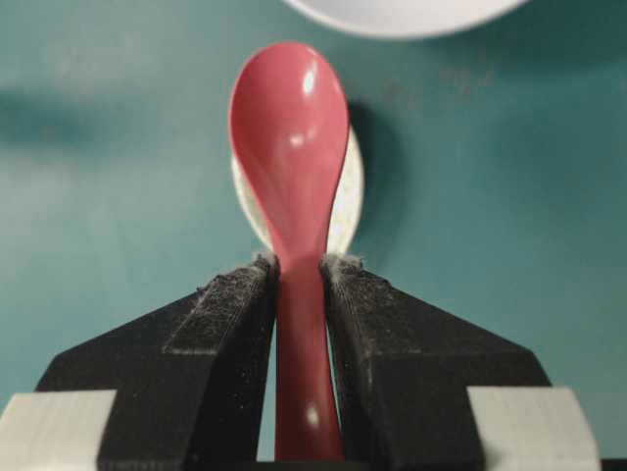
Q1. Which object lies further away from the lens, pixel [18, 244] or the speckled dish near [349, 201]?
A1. pixel [18, 244]

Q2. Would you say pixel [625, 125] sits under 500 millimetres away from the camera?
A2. yes

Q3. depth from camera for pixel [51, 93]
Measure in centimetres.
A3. 36.3 centimetres

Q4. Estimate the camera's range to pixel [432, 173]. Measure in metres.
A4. 0.304 metres

